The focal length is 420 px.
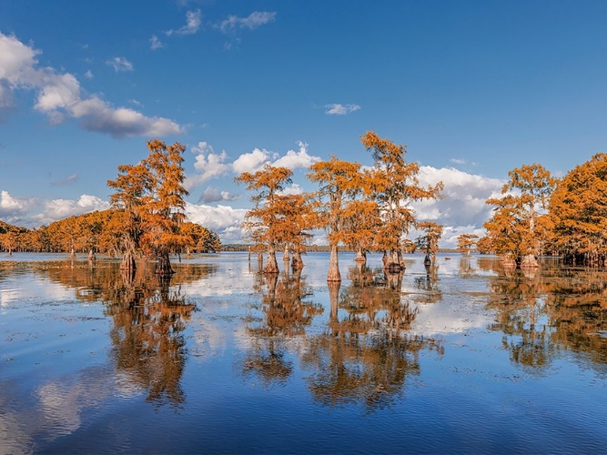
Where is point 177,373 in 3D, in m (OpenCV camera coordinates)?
(-3.52, 4.09, 11.68)

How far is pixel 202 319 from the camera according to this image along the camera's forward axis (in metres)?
20.0

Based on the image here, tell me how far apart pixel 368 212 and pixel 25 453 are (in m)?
36.4

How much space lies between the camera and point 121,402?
9.56 metres

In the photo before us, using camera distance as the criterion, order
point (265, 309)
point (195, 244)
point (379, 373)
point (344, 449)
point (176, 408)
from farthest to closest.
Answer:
1. point (195, 244)
2. point (265, 309)
3. point (379, 373)
4. point (176, 408)
5. point (344, 449)

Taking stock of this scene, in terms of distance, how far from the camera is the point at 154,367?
40.2 feet

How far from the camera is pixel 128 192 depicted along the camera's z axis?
2129 inches

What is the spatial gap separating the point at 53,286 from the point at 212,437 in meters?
33.8

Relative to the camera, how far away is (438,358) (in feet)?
43.9

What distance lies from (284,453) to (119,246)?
6953 centimetres

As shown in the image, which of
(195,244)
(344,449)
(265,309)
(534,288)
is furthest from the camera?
(195,244)

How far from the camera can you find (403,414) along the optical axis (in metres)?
8.87

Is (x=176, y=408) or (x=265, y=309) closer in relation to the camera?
(x=176, y=408)

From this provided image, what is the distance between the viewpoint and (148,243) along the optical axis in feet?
161

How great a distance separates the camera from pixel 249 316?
20.9 metres

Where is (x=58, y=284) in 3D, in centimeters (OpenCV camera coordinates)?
(-2172, 506, 3707)

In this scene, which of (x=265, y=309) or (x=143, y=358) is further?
(x=265, y=309)

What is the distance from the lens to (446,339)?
15.9 meters

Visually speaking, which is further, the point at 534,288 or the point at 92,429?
the point at 534,288

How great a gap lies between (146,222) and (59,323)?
31.4 meters

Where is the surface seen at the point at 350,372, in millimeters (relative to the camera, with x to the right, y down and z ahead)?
(1326, 4066, 11630)

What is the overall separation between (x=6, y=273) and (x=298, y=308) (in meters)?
43.9

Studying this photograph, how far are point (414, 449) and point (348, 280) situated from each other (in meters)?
35.3
